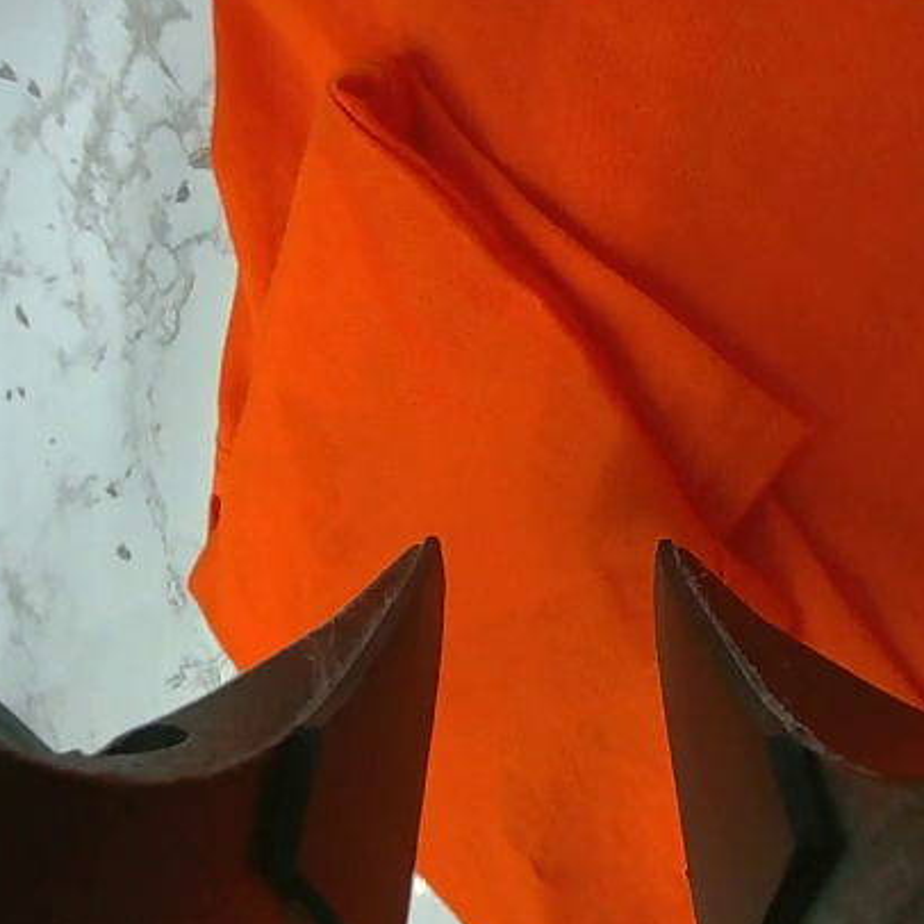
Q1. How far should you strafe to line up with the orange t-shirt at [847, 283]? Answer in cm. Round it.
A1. Right: 5 centimetres.

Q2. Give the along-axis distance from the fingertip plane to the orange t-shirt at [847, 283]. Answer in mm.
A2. 39 millimetres.

